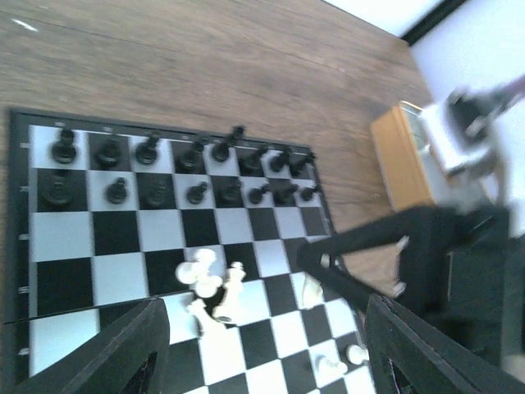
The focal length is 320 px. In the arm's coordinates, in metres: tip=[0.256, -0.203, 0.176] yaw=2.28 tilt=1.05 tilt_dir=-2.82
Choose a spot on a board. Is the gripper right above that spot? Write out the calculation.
Board: pixel (61, 234)
Spot straight below the gripper: (140, 347)
Offset right in the picture ≈ -0.061 m
Offset up in the picture ≈ 0.064 m
Picture right, in the arm's axes = (cos(yaw), sin(yaw)) = (cos(2.28), sin(2.28)) = (-0.651, 0.759)
Picture up, in the arm's axes = (-sin(yaw), cos(yaw)) = (-0.759, -0.651)
Move = offset right × picture right + offset up × picture up = -0.061 × (-0.651, 0.759) + 0.064 × (-0.759, -0.651) = (-0.009, -0.088) m
New position = tip + move = (0.256, -0.203) + (-0.009, -0.088) = (0.247, -0.291) m
Length of the move = √((-0.009)² + (-0.088)²) = 0.088 m
Lined up (within 0.02 m)? 0.088 ≥ 0.02, so no
